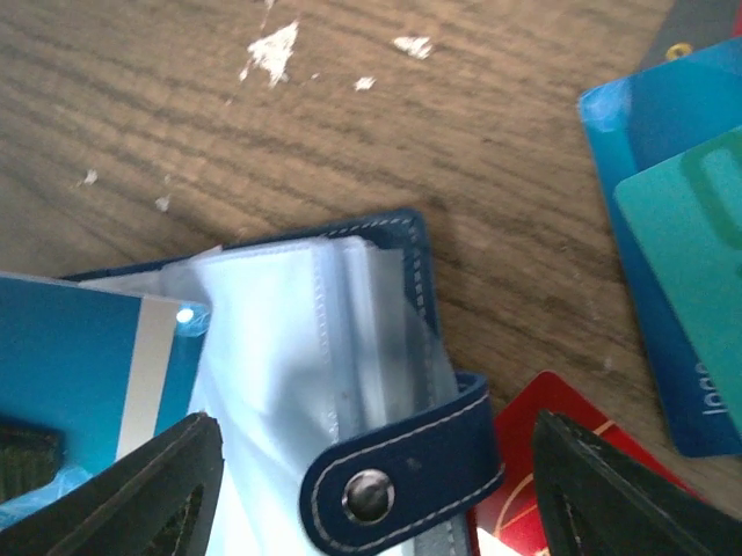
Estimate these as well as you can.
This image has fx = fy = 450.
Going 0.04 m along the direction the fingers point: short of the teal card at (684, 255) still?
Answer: no
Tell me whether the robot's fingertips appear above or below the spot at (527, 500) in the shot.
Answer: above
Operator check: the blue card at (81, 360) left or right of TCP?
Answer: left
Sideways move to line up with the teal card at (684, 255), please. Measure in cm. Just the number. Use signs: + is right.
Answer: +6.7
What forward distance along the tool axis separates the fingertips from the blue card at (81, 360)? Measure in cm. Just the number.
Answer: 2.0
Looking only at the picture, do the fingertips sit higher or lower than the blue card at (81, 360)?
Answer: lower
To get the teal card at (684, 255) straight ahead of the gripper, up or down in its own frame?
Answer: up
